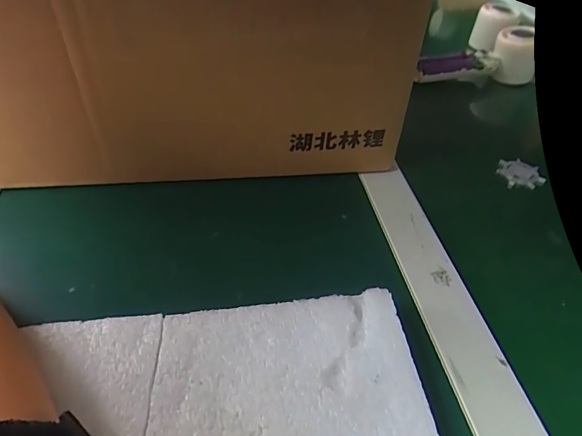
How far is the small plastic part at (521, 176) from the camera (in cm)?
40.8
